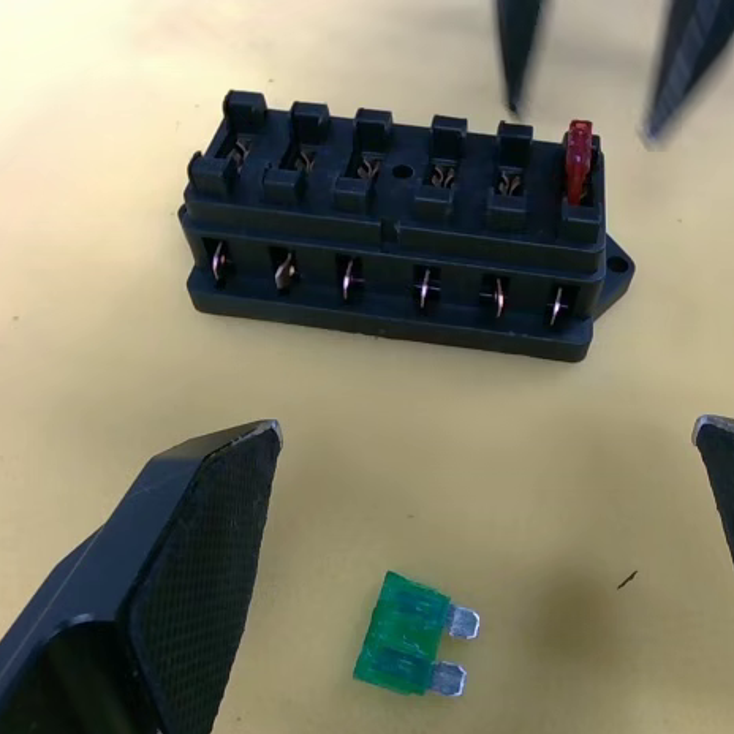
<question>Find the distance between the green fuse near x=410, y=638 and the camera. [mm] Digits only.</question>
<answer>105</answer>
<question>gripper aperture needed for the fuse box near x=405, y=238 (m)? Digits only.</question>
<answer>0.050</answer>
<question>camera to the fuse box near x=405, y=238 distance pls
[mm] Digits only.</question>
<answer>132</answer>
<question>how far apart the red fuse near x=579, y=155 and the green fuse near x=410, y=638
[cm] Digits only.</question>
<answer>9.7</answer>
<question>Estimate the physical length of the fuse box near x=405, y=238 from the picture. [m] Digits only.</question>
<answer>0.101</answer>
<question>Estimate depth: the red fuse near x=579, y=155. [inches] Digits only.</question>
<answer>4.9</answer>
